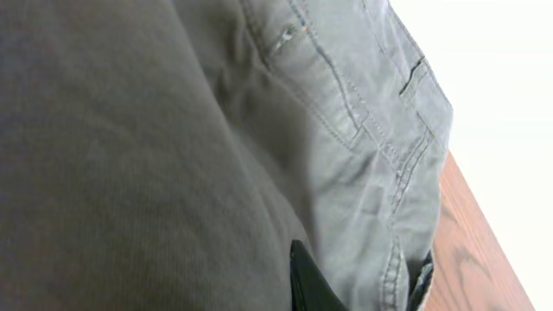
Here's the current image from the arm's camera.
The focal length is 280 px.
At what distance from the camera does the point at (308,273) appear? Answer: 71 millimetres, roughly.
